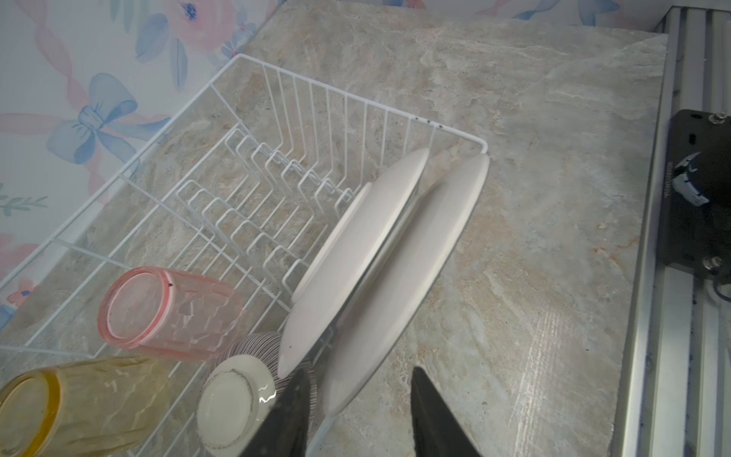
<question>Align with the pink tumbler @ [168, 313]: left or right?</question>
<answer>left</answer>
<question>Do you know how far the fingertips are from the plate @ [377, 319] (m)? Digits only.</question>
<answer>0.030</answer>
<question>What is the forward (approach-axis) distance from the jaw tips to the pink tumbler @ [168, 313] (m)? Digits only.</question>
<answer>0.100</answer>
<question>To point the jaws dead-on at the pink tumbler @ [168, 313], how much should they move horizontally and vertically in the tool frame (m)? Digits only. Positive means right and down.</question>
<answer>(-0.153, 0.059)</answer>
